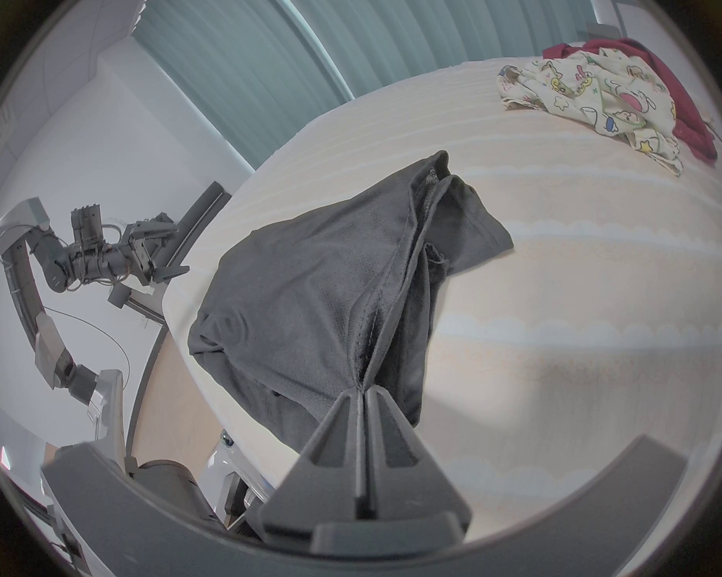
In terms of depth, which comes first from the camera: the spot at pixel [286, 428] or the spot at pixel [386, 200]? spot at pixel [286, 428]
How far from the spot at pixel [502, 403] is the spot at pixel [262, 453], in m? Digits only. 0.163
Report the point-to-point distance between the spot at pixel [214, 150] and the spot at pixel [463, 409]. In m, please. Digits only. 2.828
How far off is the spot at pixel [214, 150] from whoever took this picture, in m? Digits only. 1.661
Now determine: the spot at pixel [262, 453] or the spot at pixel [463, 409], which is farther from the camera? spot at pixel [262, 453]
